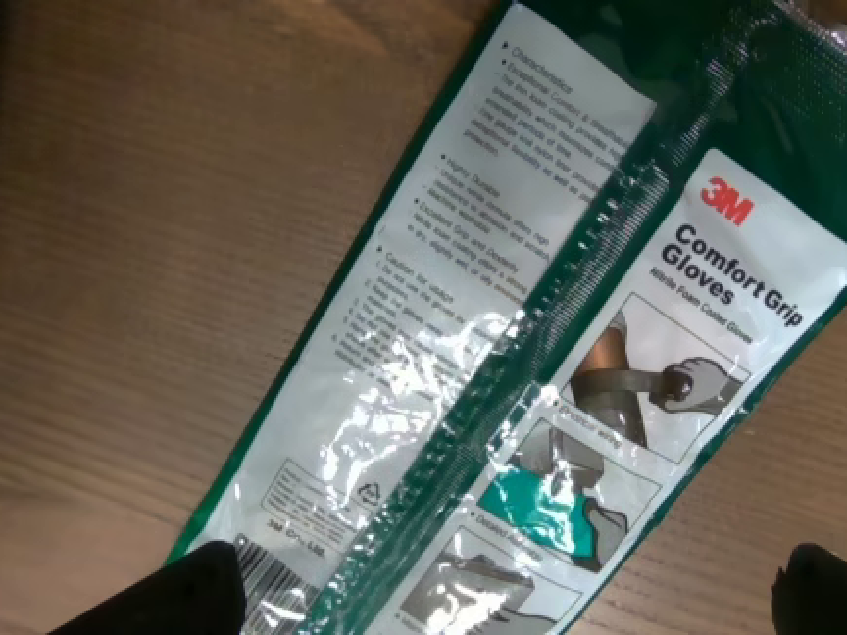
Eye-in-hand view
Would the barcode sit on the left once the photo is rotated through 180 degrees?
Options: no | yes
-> no
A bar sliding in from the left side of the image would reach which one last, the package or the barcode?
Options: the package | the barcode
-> the package
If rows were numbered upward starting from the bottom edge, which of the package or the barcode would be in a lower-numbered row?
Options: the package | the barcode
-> the barcode
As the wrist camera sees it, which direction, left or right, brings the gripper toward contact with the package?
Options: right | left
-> right
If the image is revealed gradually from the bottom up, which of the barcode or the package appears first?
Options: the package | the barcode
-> the barcode
